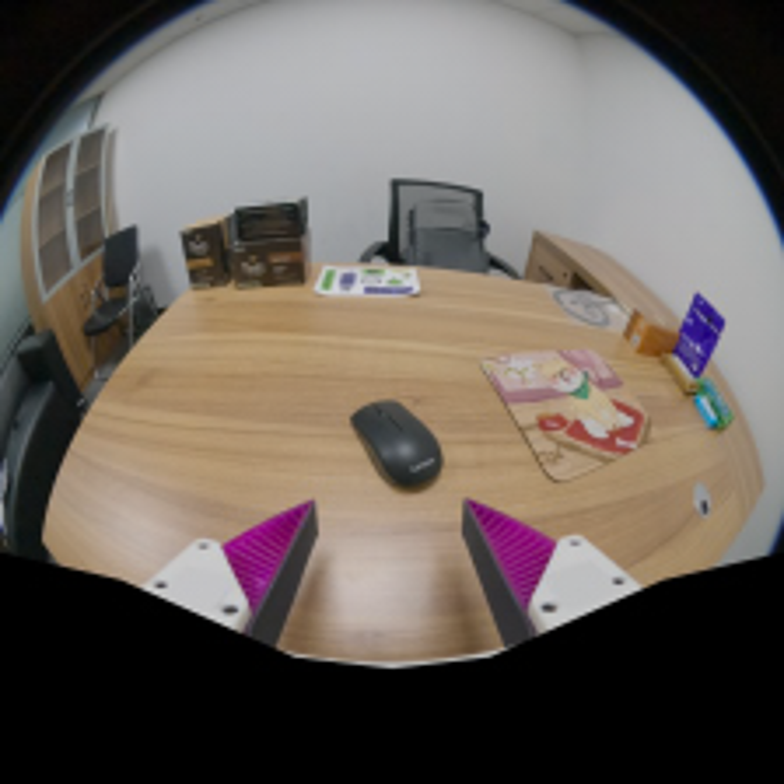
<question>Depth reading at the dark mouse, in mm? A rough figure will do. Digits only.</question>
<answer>272</answer>
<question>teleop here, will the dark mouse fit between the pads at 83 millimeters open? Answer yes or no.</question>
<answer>Yes</answer>
